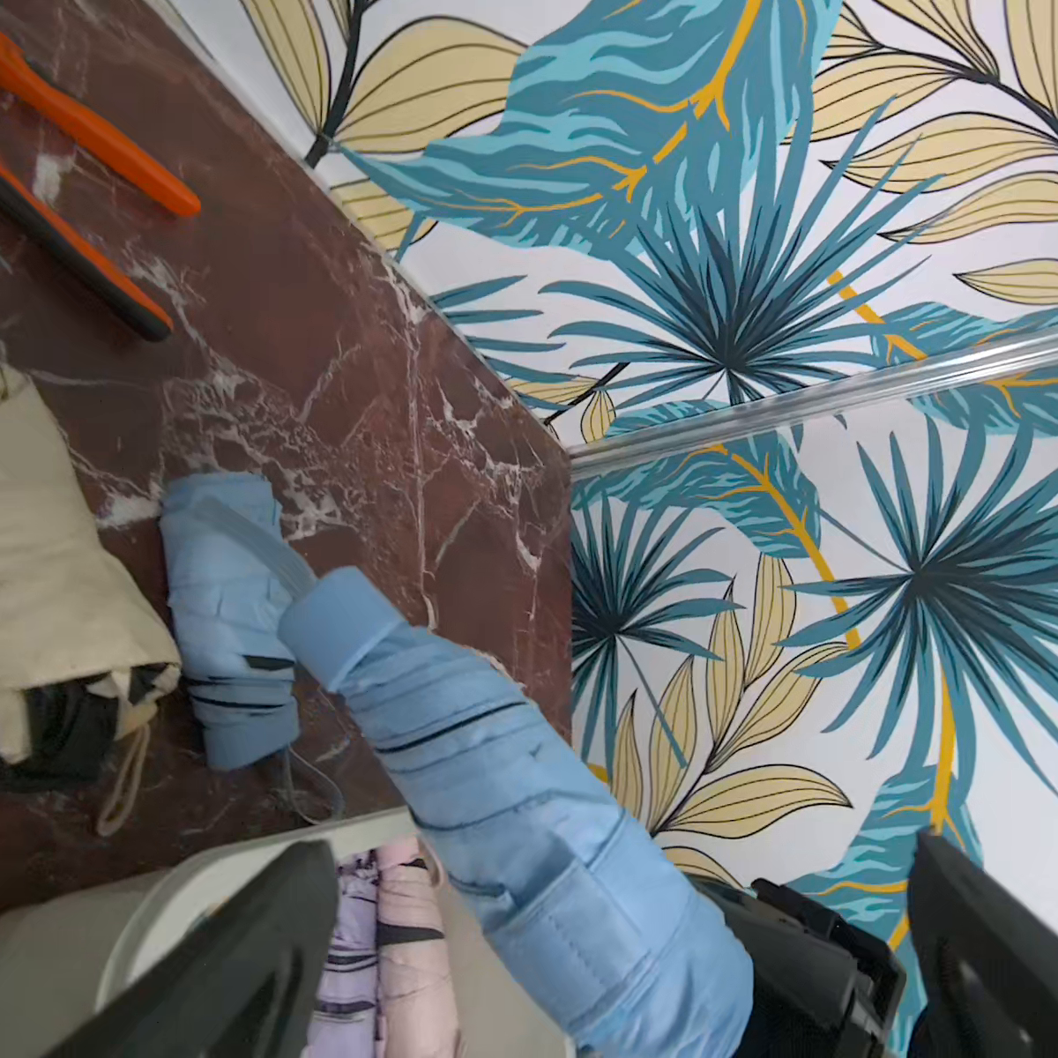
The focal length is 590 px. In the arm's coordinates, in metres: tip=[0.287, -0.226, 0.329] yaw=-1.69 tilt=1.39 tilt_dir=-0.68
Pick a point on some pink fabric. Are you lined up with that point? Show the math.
Pink fabric: at (420, 1016)
Going straight down, the gripper lands: left of the image
Error right in the image ≈ 0.296 m
Error up in the image ≈ -0.069 m
Image right, in the arm's axes = (cos(yaw), sin(yaw)) = (cos(-1.69), sin(-1.69)) = (-0.119, -0.993)
Image up, in the arm's axes = (-sin(yaw), cos(yaw)) = (0.993, -0.119)
Move = error right × image right + error up × image up = 0.296 × (-0.119, -0.993) + (-0.069) × (0.993, -0.119) = (-0.104, -0.286) m
Target = tip + move = (0.287, -0.226) + (-0.104, -0.286) = (0.183, -0.512) m
Length of the move = √((-0.104)² + (-0.286)²) = 0.304 m
Lined up (within 0.02 m)? 0.304 ≥ 0.02, so no
